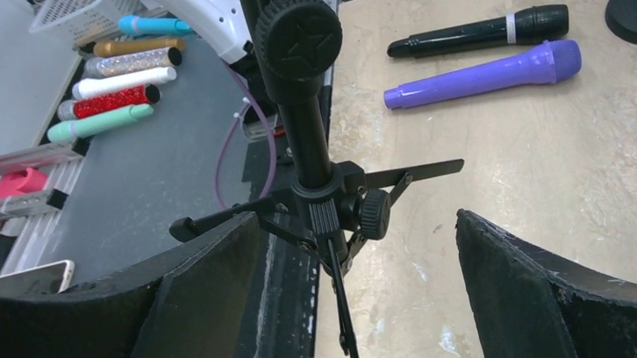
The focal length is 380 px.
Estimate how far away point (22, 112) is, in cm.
226.1
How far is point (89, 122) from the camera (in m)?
0.71
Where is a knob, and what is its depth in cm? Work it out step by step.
Location: (375, 204)
Opposite edges: (371, 239), (378, 189)
Apparent span = √((378 - 371)² + (239 - 189)²) = 50 px
True span ≈ 2.0 cm
Depth = focal length · true span / apparent span = 380 · 2.0 / 50 = 15.2 cm
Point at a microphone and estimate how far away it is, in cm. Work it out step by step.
Location: (548, 63)
Opposite edges: (391, 88), (580, 57)
Apparent span = √((580 - 391)² + (88 - 57)²) = 192 px
True span ≈ 22.1 cm
Depth = focal length · true span / apparent span = 380 · 22.1 / 192 = 43.7 cm
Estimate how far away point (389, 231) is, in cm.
43.7
